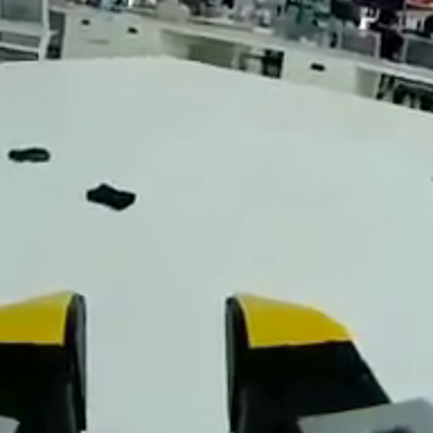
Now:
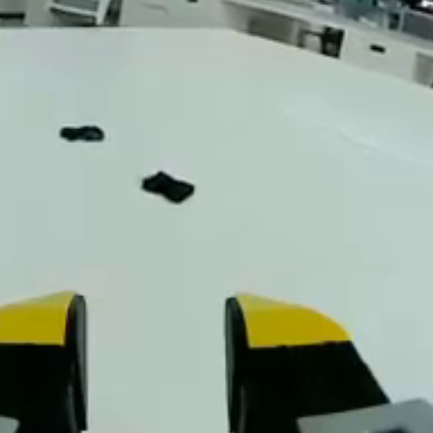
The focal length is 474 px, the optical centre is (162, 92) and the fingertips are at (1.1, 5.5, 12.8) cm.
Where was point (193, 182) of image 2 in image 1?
[134, 191]
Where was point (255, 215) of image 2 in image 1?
[199, 217]
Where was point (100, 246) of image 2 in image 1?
[53, 254]
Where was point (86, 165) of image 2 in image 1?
[33, 184]
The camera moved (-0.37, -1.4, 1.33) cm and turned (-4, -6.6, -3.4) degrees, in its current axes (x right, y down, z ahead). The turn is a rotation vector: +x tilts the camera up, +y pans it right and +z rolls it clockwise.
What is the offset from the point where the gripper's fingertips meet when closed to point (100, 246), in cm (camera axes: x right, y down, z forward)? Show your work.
In image 1: (53, 254)
Lens distortion: large, but it mostly cancels out here
Corrected for the turn = (53, 254) rotated by (4, 6.6, 3.4) degrees = (103, 210)
Disparity in y = 210 - 246 = -36 px
Pixels from centre = 210 - 92 = 118 px
Depth = (focal length * move down - pixels from centre * move ahead) / disparity = (474 * (-1.4) - 118 * 1.33) / (-36) = (-663.6 - 156.94) / (-36) = -820.54 / (-36) = 22.8 cm
Right of the camera ≈ -3.1 cm
Down from the camera ≈ 7.8 cm
Offset = (right, down, depth) - fingertips = (-3.1, 7.8, 22.8) - (1.1, 5.5, 12.8) = (-4.2, 2.3, 10.0) cm
Would the fingertips close on that exact spot? no
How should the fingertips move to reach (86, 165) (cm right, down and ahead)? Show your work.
In image 1: (33, 184)
Lens distortion: small
Corrected for the turn = (33, 184) rotated by (4, 6.6, 3.4) degrees = (87, 142)
Disparity in y = 142 - 165 = -23 px
Pixels from centre = 142 - 92 = 50 px
Depth = (focal length * move down - pixels from centre * move ahead) / disparity = (474 * (-1.4) - 50 * 1.33) / (-23) = (-663.6 - 66.5) / (-23) = -730.1 / (-23) = 31.7 cm
Right of the camera ≈ -5.2 cm
Down from the camera ≈ 5.0 cm
Offset = (right, down, depth) - fingertips = (-5.2, 5.0, 31.7) - (1.1, 5.5, 12.8) = (-6.3, -0.5, 18.9) cm
Would the fingertips close on that exact spot? no
